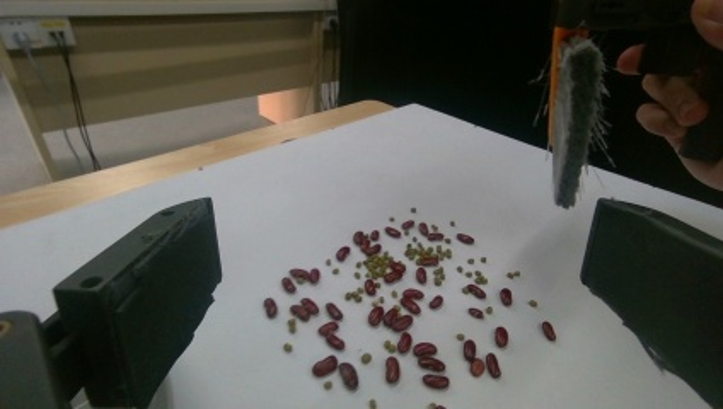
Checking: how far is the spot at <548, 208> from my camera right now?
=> Around 398 millimetres.
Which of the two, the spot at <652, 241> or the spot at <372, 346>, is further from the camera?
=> The spot at <372, 346>.
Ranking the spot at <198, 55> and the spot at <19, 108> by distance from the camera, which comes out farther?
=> The spot at <198, 55>.
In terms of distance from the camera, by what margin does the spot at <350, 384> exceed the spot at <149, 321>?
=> Around 152 millimetres.
